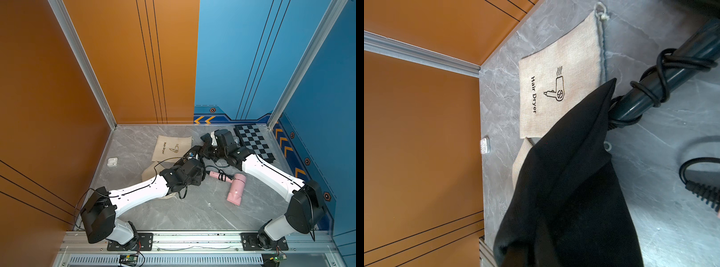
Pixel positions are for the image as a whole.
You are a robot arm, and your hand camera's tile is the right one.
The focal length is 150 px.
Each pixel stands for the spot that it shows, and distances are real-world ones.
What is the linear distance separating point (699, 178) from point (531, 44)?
415 millimetres

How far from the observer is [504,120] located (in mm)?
506

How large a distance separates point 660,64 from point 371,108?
75.1 centimetres

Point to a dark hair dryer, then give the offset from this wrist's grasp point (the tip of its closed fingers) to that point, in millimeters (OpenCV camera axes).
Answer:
(664, 76), offset (144, -109, 82)

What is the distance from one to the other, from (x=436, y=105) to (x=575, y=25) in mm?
584

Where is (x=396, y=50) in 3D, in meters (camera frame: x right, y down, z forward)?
(-0.524, -0.278, 0.493)

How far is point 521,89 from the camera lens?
0.43m

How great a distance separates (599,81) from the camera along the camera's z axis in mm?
271

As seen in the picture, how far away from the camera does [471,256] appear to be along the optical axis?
24.77 inches

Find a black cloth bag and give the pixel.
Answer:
(564, 196)

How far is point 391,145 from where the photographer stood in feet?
1.58

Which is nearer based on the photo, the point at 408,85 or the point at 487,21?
the point at 487,21

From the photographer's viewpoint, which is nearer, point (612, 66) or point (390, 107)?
point (612, 66)

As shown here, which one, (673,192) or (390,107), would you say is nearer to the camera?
(673,192)

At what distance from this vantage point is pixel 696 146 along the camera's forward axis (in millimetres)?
197

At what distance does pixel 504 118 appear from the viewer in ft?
1.65

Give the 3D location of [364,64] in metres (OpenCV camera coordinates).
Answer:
(-0.591, -0.212, 0.446)

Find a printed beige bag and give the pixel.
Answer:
[560,97]

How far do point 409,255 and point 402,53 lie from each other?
0.67m

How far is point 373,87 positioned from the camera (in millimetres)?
459
